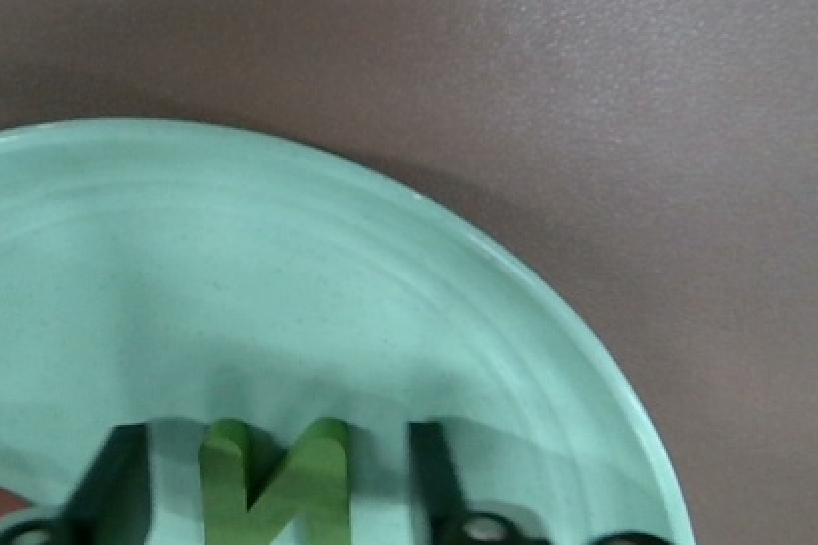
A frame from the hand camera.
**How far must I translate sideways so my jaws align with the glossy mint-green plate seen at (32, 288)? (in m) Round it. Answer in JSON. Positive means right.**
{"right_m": -0.05}

